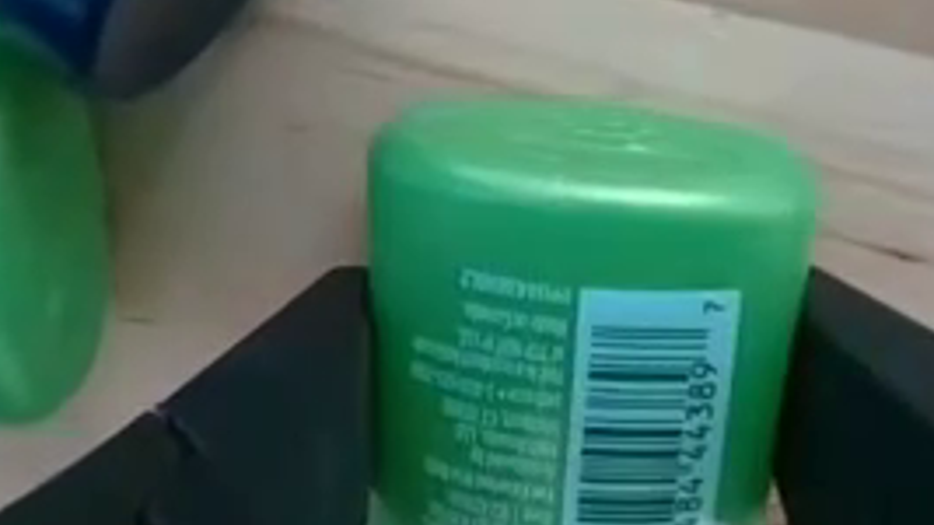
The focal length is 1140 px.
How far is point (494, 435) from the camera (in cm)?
8.5
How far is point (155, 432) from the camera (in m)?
0.071
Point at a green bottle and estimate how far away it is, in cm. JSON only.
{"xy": [596, 229], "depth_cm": 8.1}
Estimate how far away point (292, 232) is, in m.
0.116
